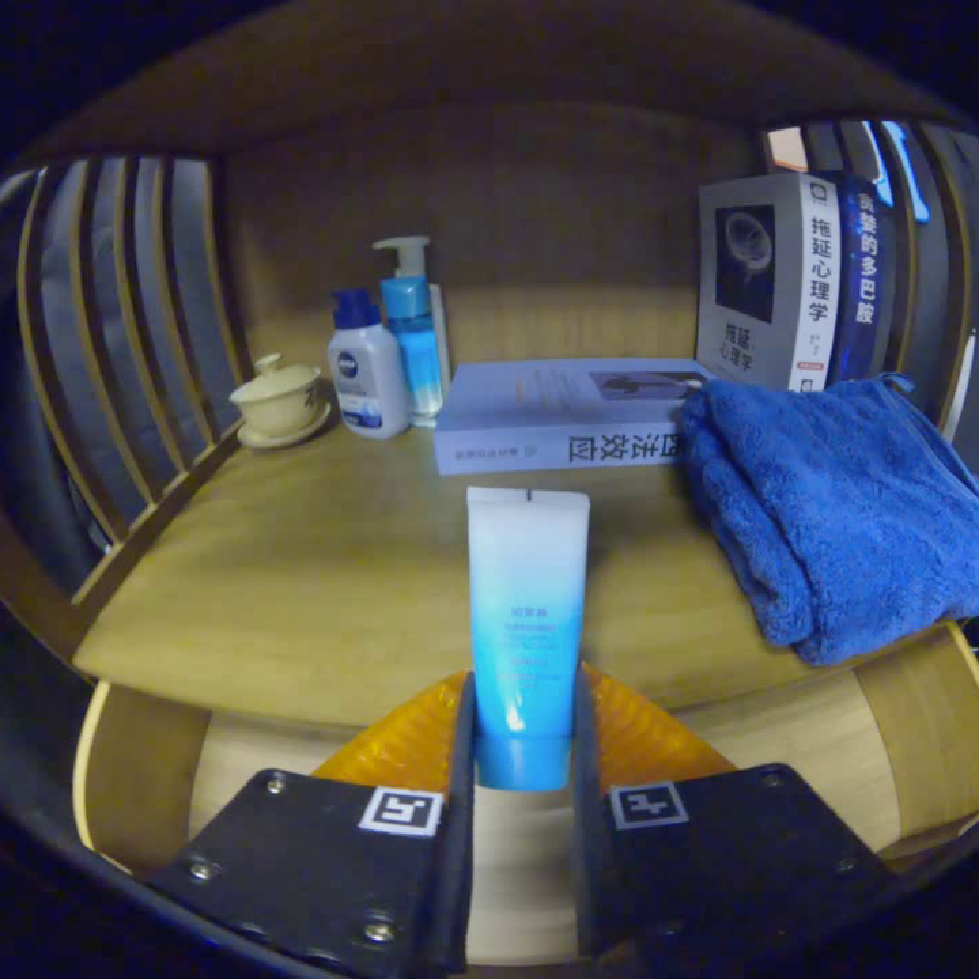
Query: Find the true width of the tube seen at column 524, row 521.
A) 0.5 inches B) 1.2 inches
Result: B)
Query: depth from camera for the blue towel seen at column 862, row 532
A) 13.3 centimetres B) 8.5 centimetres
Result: A)
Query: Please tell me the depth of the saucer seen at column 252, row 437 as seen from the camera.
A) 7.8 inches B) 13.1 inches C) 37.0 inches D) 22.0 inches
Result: B)
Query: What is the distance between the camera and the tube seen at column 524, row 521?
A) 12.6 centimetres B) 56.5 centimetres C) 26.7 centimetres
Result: A)
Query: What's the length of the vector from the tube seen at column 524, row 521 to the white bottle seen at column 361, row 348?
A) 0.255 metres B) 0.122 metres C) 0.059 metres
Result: A)
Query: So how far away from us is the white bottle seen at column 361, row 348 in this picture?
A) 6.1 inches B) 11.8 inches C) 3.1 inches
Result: B)
